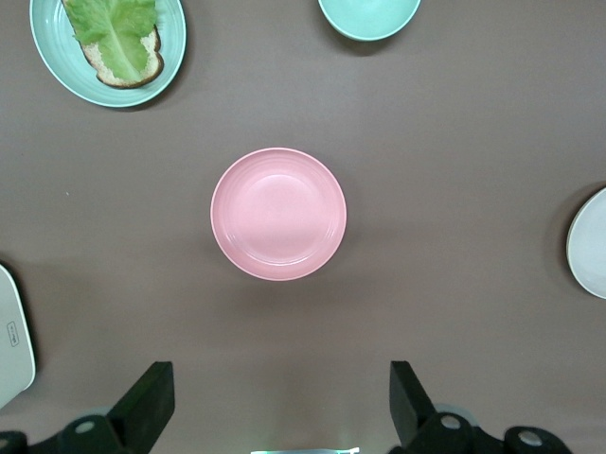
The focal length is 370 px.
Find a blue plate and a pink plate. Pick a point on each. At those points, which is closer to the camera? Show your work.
Blue plate: at (361, 19), depth ~ 48.8 cm
Pink plate: at (278, 212), depth ~ 55.5 cm
Depths: 48.8 < 55.5
Answer: blue plate
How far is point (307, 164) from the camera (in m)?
0.530
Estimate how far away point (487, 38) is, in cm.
51.0
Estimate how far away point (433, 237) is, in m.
0.572
